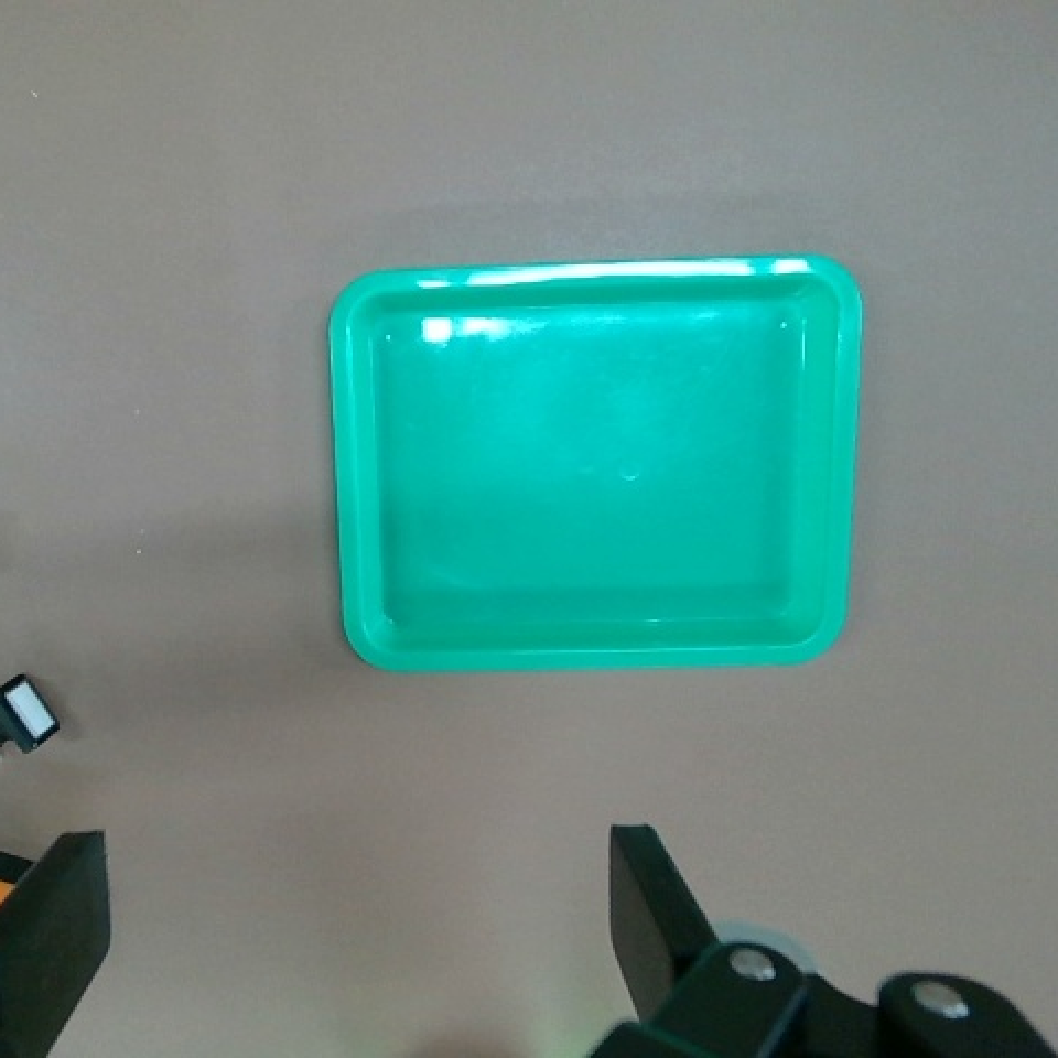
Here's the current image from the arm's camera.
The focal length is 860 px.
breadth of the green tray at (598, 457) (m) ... 0.333
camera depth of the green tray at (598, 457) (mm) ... 574
